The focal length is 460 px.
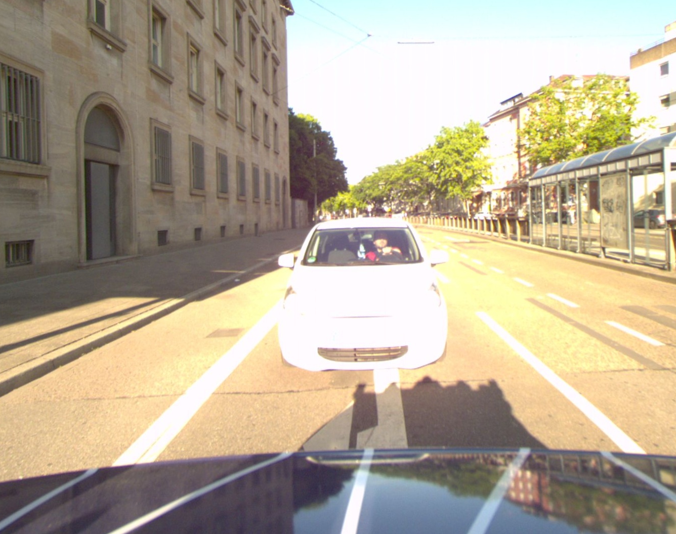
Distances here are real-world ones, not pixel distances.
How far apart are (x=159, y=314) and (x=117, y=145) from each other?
8.32 meters

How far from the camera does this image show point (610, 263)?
11.6 metres

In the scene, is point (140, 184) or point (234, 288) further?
point (140, 184)

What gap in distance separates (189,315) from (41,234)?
16.3 feet

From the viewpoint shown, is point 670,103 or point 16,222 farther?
point 670,103

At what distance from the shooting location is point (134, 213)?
48.0ft

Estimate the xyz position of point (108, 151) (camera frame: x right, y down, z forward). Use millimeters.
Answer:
(-6673, -3419, 13679)

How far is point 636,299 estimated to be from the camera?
7881 mm

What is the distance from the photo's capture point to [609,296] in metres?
8.12

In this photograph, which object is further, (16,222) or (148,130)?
(148,130)

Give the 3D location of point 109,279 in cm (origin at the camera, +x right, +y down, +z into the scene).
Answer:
(-538, 24, 1141)

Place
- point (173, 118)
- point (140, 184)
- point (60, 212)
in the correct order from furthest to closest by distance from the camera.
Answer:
point (173, 118)
point (140, 184)
point (60, 212)

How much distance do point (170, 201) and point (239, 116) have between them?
37.1ft

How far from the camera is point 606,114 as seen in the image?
36.8m

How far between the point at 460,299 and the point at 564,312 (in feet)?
6.24

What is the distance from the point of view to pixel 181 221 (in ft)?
60.0

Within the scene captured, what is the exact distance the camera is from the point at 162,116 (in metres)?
16.4

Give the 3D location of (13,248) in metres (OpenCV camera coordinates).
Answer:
(-6.89, -0.46, 10.36)

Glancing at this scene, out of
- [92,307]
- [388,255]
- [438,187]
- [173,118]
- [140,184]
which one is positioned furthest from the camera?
[438,187]

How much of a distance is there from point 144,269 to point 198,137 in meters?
8.62

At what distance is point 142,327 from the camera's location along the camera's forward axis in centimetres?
727

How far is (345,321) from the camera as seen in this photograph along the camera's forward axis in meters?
4.15

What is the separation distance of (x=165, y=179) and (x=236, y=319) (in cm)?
1079
